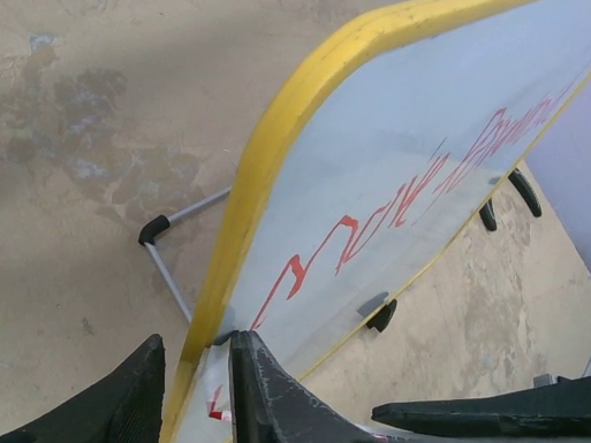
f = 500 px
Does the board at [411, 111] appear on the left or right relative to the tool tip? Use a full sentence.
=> The board at [411, 111] is positioned to the gripper's right.
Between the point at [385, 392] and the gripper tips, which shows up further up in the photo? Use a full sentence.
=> In the photo, the gripper tips appear further up.
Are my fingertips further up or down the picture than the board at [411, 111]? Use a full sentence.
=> The fingertips are further down in the picture.
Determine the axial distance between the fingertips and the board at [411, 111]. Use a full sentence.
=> For the fingertips to be even with the board at [411, 111], the arm must advance 3.4 cm.
